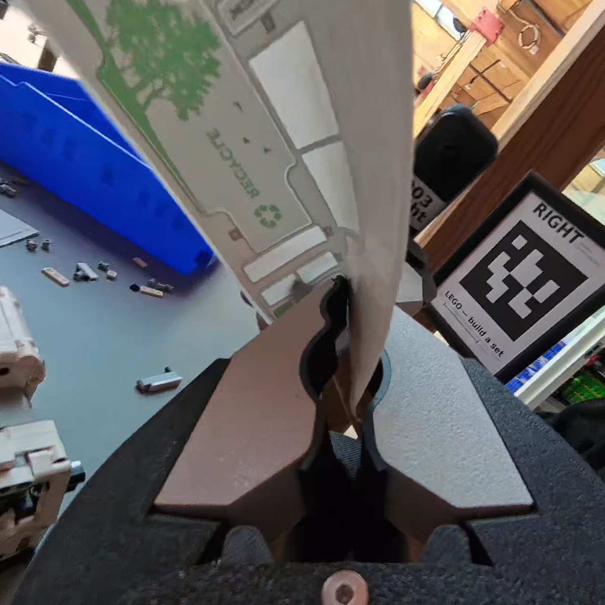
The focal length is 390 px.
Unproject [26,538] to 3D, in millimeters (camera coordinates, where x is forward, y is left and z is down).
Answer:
(214, 138, 122)

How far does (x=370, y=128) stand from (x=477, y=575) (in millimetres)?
85

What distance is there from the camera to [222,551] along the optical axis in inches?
2.34

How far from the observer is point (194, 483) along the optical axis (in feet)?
0.23

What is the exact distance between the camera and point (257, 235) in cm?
13.1

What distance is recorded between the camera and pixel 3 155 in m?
0.53

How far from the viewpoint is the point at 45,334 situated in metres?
0.35

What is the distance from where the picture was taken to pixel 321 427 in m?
0.08

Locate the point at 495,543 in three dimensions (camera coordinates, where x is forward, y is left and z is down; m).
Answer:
(0.054, -0.030, 0.037)

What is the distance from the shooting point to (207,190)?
4.92 inches

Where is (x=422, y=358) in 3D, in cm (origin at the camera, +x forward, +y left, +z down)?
(9.3, -3.1, 1.4)

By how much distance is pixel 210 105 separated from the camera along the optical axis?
0.369 feet

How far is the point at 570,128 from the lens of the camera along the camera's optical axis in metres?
0.73
